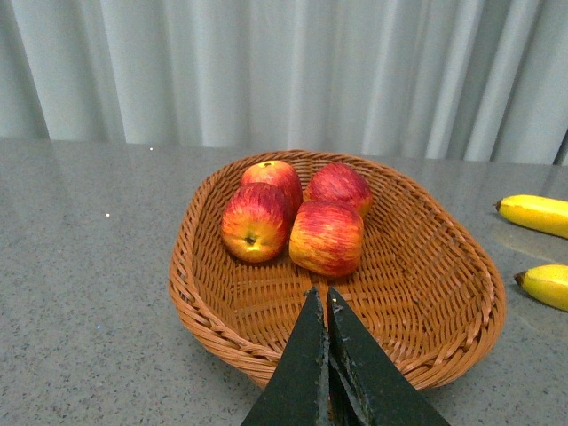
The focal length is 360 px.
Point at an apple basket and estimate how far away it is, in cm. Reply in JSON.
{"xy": [424, 288], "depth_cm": 29.9}
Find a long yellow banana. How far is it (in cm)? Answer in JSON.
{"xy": [541, 213], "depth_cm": 42.3}
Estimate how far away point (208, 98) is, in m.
0.637
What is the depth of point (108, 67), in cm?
63.0
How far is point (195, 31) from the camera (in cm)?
58.5
